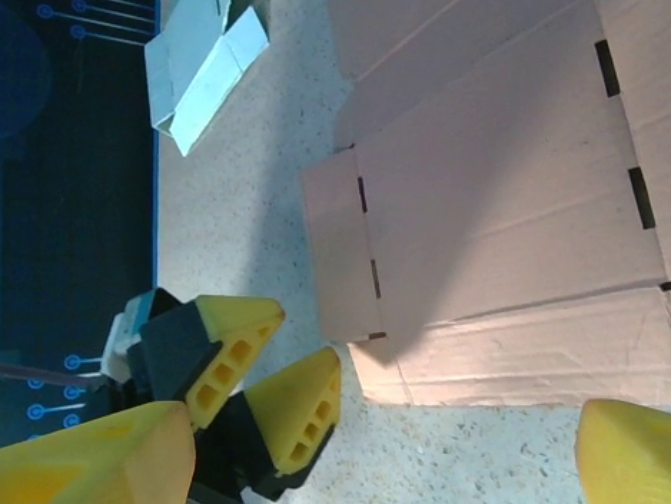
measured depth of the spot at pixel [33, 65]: 71.6 centimetres
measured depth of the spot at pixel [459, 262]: 24.8 centimetres
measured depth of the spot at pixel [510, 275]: 22.6 centimetres
